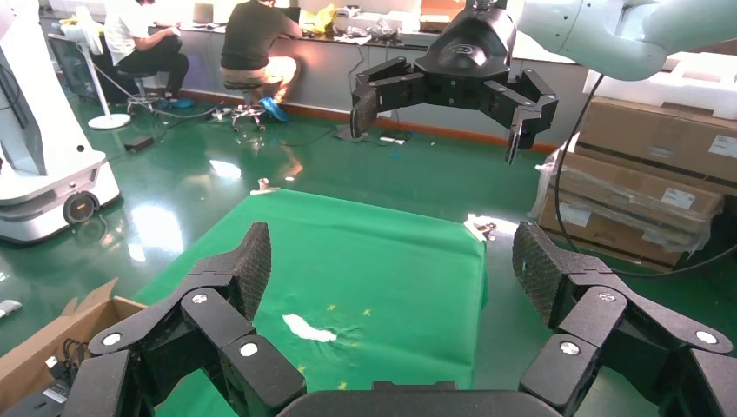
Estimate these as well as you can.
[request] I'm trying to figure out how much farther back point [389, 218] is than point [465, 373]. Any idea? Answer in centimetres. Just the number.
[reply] 33.8
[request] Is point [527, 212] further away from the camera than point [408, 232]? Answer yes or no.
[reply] yes
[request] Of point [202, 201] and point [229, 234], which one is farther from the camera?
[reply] point [202, 201]
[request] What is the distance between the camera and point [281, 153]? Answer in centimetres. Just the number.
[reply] 274.5
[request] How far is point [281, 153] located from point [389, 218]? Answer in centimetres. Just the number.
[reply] 201.6
